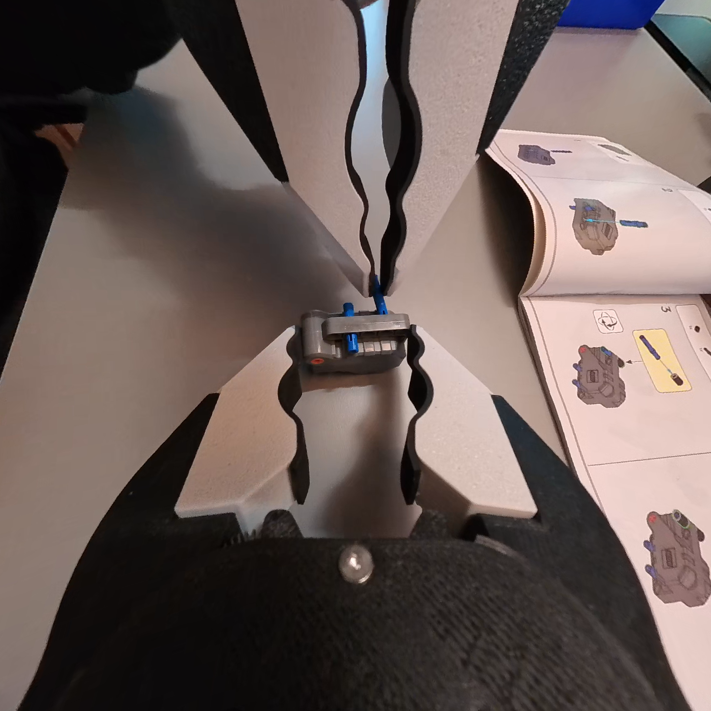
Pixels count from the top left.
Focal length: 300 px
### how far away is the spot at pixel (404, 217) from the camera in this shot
0.105 meters

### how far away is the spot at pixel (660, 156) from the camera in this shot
0.265 meters

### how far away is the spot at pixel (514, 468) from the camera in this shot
0.069 meters

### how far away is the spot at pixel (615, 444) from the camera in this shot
0.160 meters

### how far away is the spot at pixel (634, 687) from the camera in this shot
0.039 meters

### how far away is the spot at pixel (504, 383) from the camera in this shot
0.171 meters

